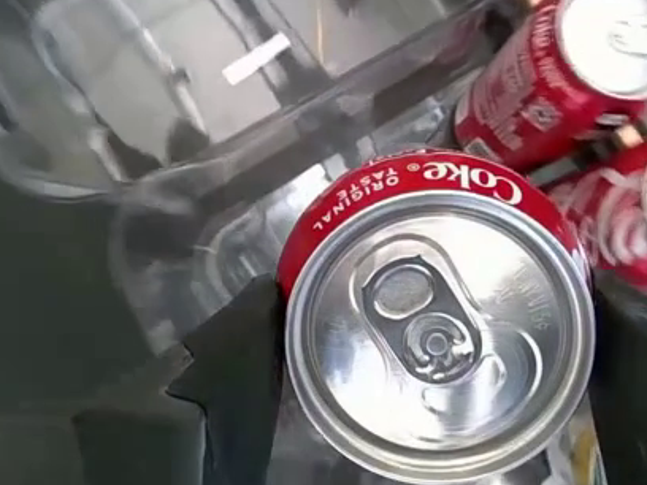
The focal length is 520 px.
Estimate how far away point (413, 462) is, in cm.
9.2
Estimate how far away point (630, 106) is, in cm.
19.9
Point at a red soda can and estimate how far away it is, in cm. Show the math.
Position in the image: (593, 59)
Edges: (536, 5), (598, 128)
Apparent span = sqrt((598 - 536)^2 + (128 - 5)^2) = 138 px
Real span ≈ 5.6 cm
Distance from the camera = focal length * real span / apparent span = 520 * 5.6 / 138 = 21.1 cm
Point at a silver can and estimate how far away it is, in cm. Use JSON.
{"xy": [441, 332], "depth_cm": 9.2}
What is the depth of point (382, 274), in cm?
9.3
